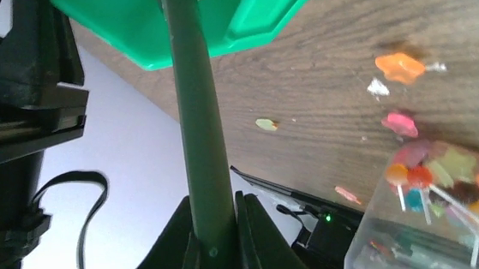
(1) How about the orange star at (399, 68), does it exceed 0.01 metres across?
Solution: Yes
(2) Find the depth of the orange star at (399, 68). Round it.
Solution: Roughly 0.17 metres.
